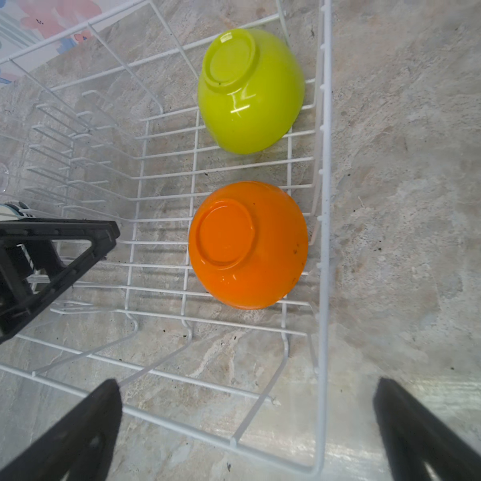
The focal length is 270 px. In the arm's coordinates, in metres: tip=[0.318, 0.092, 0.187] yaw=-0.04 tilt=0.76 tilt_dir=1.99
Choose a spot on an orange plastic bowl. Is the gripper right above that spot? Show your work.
Orange plastic bowl: pixel (249, 241)
Spot straight below the gripper: (318, 334)
Gap right in the picture ≈ -0.037 m
Gap up in the picture ≈ 0.072 m
Picture right, in the arm's axes = (cos(yaw), sin(yaw)) = (cos(-0.04), sin(-0.04)) = (0.999, -0.040)
Picture up, in the arm's axes = (-sin(yaw), cos(yaw)) = (0.040, 0.999)
Move = gap right × picture right + gap up × picture up = -0.037 × (0.999, -0.040) + 0.072 × (0.040, 0.999) = (-0.034, 0.073) m
New position = tip + move = (0.318, 0.092) + (-0.034, 0.073) = (0.284, 0.165) m
Length of the move = √((-0.034)² + 0.073²) = 0.081 m
Lined up (within 0.02 m)? 0.081 ≥ 0.02, so no
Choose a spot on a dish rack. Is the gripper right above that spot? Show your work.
Dish rack: pixel (107, 149)
Spot straight below the gripper: (318, 334)
Gap right in the picture ≈ -0.300 m
Gap up in the picture ≈ 0.241 m
Picture right, in the arm's axes = (cos(yaw), sin(yaw)) = (cos(-0.04), sin(-0.04)) = (0.999, -0.040)
Picture up, in the arm's axes = (-sin(yaw), cos(yaw)) = (0.040, 0.999)
Move = gap right × picture right + gap up × picture up = -0.300 × (0.999, -0.040) + 0.241 × (0.040, 0.999) = (-0.290, 0.253) m
New position = tip + move = (0.318, 0.092) + (-0.290, 0.253) = (0.028, 0.345) m
Length of the move = √((-0.290)² + 0.253²) = 0.385 m
Lined up (within 0.02 m)? 0.385 ≥ 0.02, so no
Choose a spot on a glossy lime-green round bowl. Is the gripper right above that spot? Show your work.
Glossy lime-green round bowl: pixel (251, 79)
Spot straight below the gripper: (318, 334)
Gap right in the picture ≈ -0.033 m
Gap up in the picture ≈ 0.205 m
Picture right, in the arm's axes = (cos(yaw), sin(yaw)) = (cos(-0.04), sin(-0.04)) = (0.999, -0.040)
Picture up, in the arm's axes = (-sin(yaw), cos(yaw)) = (0.040, 0.999)
Move = gap right × picture right + gap up × picture up = -0.033 × (0.999, -0.040) + 0.205 × (0.040, 0.999) = (-0.025, 0.206) m
New position = tip + move = (0.318, 0.092) + (-0.025, 0.206) = (0.293, 0.298) m
Length of the move = √((-0.025)² + 0.206²) = 0.208 m
Lined up (within 0.02 m)? 0.208 ≥ 0.02, so no
